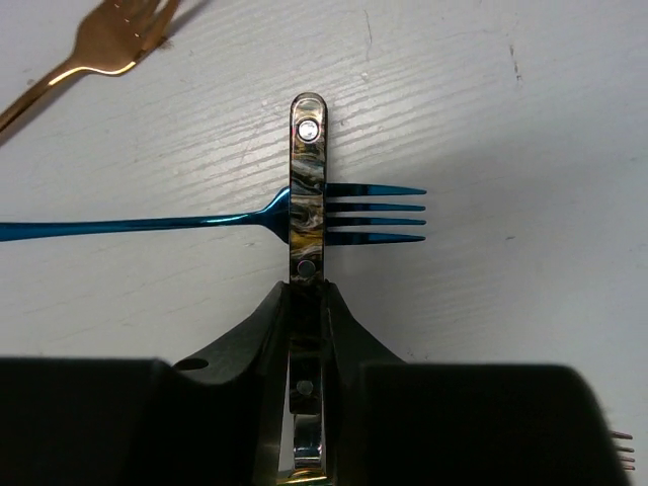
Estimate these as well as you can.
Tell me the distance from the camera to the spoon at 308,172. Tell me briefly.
Close to 129 mm.
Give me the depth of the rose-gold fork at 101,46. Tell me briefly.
That's 146 mm.
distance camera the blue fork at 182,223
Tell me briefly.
It's 157 mm away.
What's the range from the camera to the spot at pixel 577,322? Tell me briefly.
Looks like 152 mm.
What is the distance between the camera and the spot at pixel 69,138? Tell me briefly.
It's roughly 154 mm from the lens.
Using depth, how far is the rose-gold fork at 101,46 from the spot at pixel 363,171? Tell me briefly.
Somewhere around 108 mm.
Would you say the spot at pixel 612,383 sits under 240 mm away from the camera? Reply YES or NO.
YES
